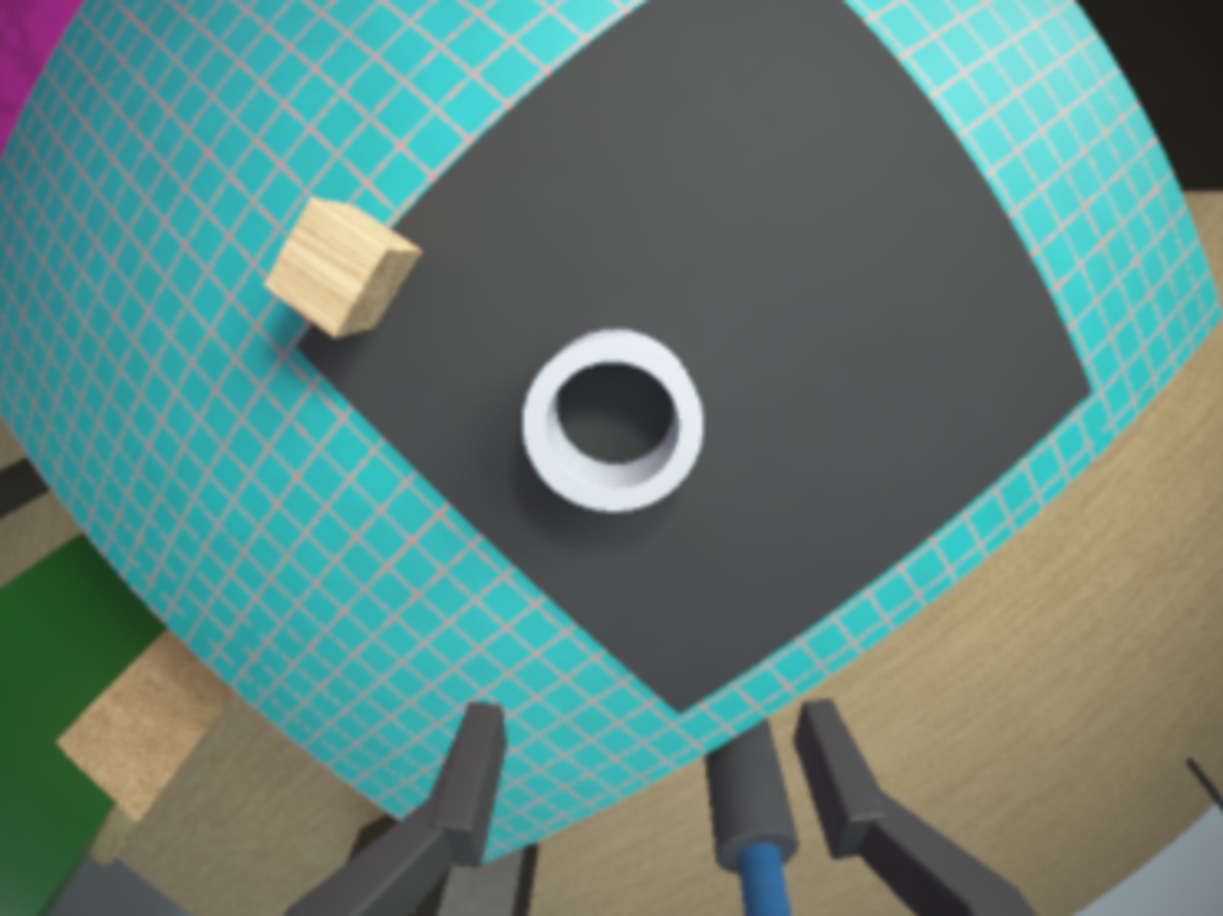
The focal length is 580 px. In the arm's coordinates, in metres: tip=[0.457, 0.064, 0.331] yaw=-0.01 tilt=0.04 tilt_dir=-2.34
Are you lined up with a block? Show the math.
Block: at (341, 268)
Going straight down, the gripper lands at: (639, 423)
Gap right in the image ≈ -0.166 m
Gap up in the image ≈ 0.107 m
Image right, in the arm's axes = (cos(yaw), sin(yaw)) = (cos(-0.01), sin(-0.01)) = (1.000, -0.010)
Image up, in the arm's axes = (-sin(yaw), cos(yaw)) = (0.010, 1.000)
Move = gap right · image right + gap up · image up = -0.166 · (1.000, -0.010) + 0.107 · (0.010, 1.000) = (-0.165, 0.109) m
New position = tip + move = (0.457, 0.064) + (-0.165, 0.109) = (0.292, 0.173) m
Distance to move = √((-0.165)² + 0.109²) = 0.198 m
Lined up (within 0.02 m)? 0.198 ≥ 0.02, so no
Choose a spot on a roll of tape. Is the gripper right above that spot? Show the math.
Roll of tape: at (598, 476)
Going straight down, the gripper lands at: (639, 423)
Gap right in the image ≈ -0.025 m
Gap up in the image ≈ -0.027 m
Image right, in the arm's axes = (cos(yaw), sin(yaw)) = (cos(-0.01), sin(-0.01)) = (1.000, -0.010)
Image up, in the arm's axes = (-sin(yaw), cos(yaw)) = (0.010, 1.000)
Move = gap right · image right + gap up · image up = -0.025 · (1.000, -0.010) + (-0.027) · (0.010, 1.000) = (-0.025, -0.027) m
New position = tip + move = (0.457, 0.064) + (-0.025, -0.027) = (0.432, 0.037) m
Distance to move = √((-0.025)² + (-0.027)²) = 0.037 m
Lined up (within 0.02 m)? 0.037 ≥ 0.02, so no
